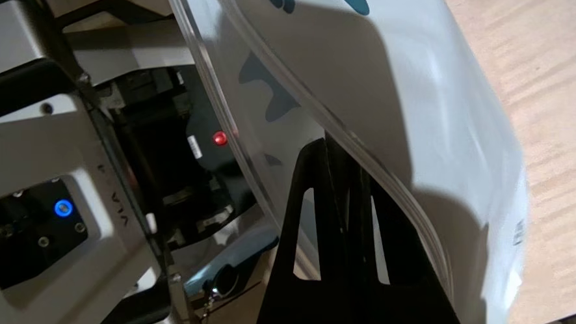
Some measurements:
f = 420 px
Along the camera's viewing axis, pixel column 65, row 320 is 10.1 in out.
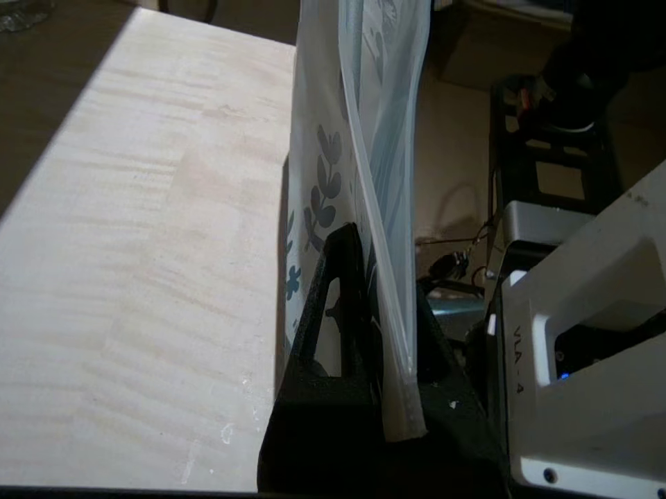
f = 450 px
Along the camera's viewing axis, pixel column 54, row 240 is 9.5 in out.
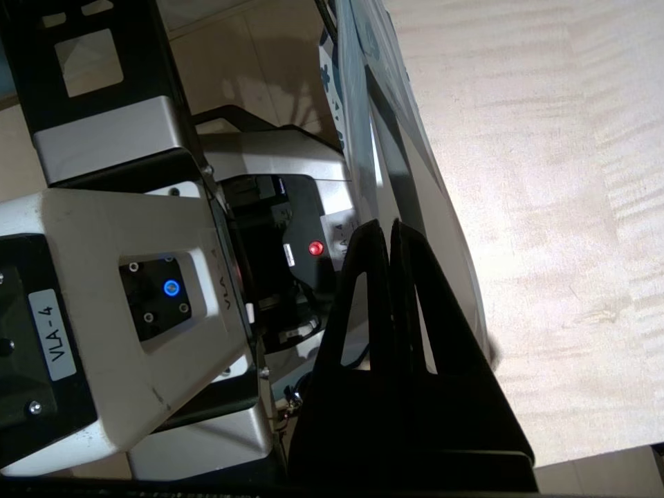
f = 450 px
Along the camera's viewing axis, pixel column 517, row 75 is 10.4 in out.
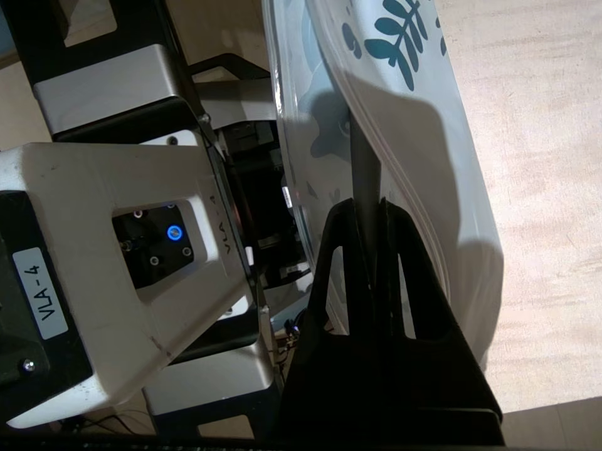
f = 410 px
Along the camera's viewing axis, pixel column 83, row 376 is 7.6 in out.
